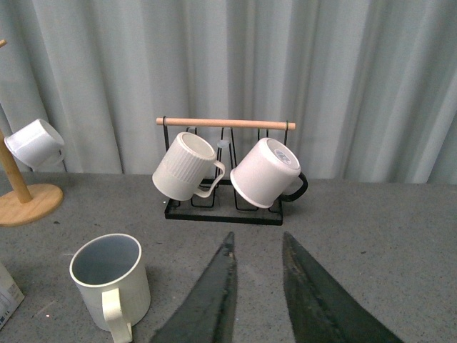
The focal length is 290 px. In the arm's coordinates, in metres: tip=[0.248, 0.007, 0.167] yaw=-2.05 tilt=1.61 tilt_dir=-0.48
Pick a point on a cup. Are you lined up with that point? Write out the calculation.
Cup: at (107, 268)
Where the gripper would land if lowered straight down: below the picture
Error right in the picture ≈ -0.176 m
Error up in the picture ≈ 0.197 m
Picture right, in the arm's axes = (cos(yaw), sin(yaw)) = (cos(-2.05), sin(-2.05)) = (-0.461, -0.887)
Picture up, in the arm's axes = (-sin(yaw), cos(yaw)) = (0.887, -0.461)
Move = error right × picture right + error up × picture up = -0.176 × (-0.461, -0.887) + 0.197 × (0.887, -0.461) = (0.256, 0.065) m
Goal = tip + move = (0.248, 0.007) + (0.256, 0.065) = (0.504, 0.072) m
Distance to move = √(0.256² + 0.065²) = 0.264 m
Lined up (within 0.02 m)? 0.264 ≥ 0.02, so no
